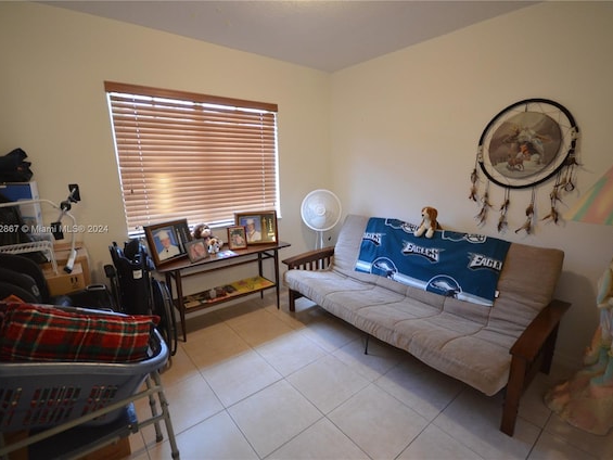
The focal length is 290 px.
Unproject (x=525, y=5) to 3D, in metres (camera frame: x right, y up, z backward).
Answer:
(1.43, 1.46, -1.83)

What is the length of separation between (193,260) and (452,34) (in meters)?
2.70

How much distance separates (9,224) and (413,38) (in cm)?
308

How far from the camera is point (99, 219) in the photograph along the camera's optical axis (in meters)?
2.23

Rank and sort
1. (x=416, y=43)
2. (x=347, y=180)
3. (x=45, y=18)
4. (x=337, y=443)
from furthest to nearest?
(x=347, y=180) → (x=416, y=43) → (x=45, y=18) → (x=337, y=443)

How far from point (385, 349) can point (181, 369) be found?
1.49 meters

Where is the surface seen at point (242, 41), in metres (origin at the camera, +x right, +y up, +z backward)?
(-0.53, 1.57, -2.43)

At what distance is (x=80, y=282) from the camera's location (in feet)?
6.09

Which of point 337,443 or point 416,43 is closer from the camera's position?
point 337,443

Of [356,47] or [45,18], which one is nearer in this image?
[45,18]

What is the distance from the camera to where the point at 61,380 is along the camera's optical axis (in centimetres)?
96

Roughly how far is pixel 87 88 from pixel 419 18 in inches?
93.9

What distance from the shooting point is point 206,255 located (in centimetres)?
242

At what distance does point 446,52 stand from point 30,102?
2.98m

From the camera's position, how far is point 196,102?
2495 millimetres

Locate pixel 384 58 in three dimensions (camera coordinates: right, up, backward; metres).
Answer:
(0.75, 1.63, -2.70)

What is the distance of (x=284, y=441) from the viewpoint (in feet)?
4.87

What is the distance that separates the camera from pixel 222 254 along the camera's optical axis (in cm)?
253

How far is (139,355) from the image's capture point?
1.14 metres

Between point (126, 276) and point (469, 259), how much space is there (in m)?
2.39

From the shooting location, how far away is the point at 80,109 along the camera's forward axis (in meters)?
2.06

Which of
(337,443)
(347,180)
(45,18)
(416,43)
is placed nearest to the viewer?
(337,443)

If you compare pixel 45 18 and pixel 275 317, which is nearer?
pixel 45 18
